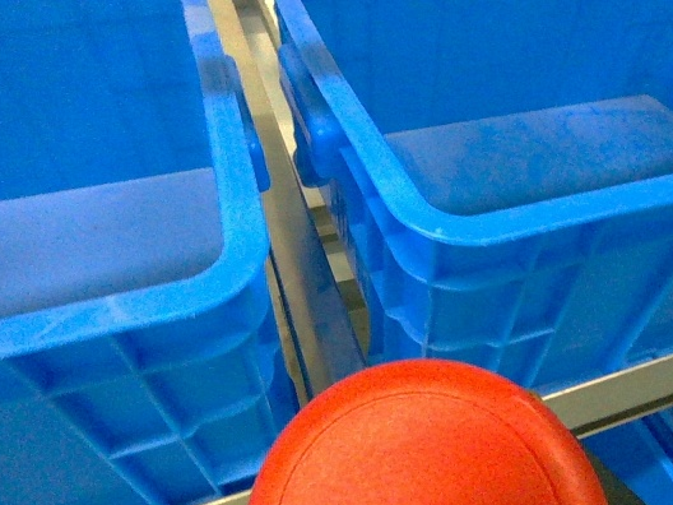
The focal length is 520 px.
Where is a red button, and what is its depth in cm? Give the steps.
Pixel: (428, 496)
Endpoints: (255, 485), (599, 485)
Size in pixels = 599 − 255 = 344 px
True size ≈ 4.4 cm
Distance from the camera = focal length × true size ÷ size in pixels = 520 × 4.4 ÷ 344 = 6.7 cm
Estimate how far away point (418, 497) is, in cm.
6.2
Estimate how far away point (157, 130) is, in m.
0.420
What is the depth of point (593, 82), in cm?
53.8
